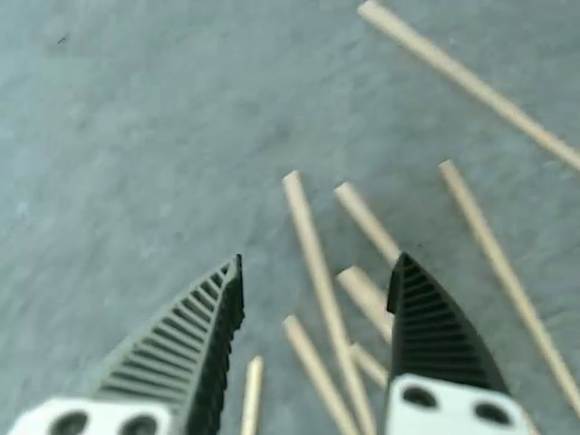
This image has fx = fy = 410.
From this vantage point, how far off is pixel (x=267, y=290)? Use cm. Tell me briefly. The camera depth at pixel (x=267, y=290) is 22.5 centimeters.
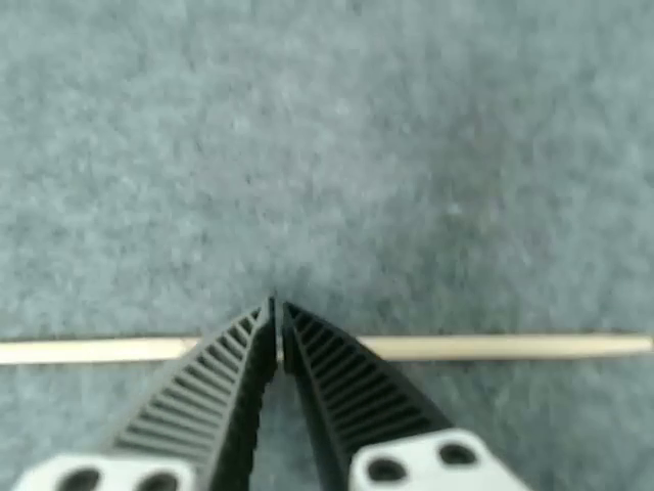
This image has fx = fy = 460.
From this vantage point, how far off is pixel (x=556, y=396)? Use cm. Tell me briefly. The camera depth at pixel (x=556, y=396) is 12.7 centimeters.
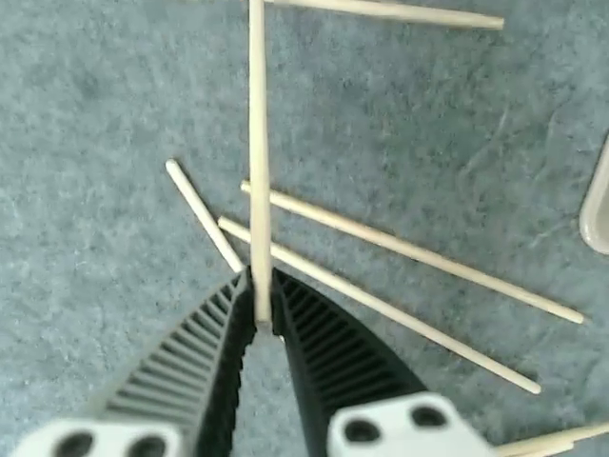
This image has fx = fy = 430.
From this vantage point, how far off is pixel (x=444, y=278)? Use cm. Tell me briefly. The camera depth at pixel (x=444, y=278) is 22.9 centimeters.
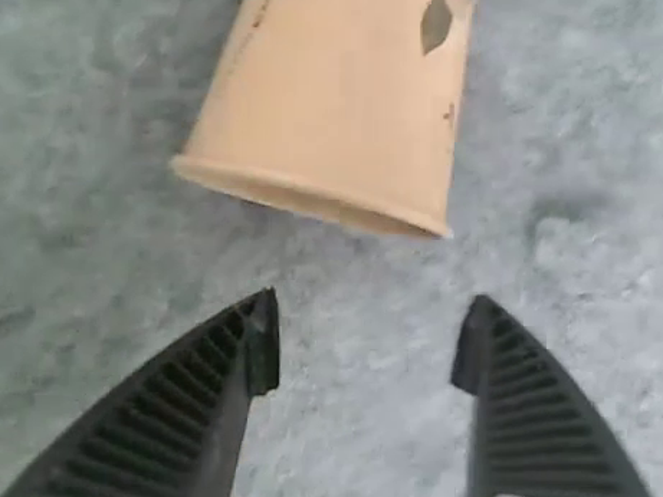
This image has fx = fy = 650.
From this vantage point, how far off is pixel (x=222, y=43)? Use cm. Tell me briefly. The camera depth at pixel (x=222, y=43) is 18.6 centimeters.
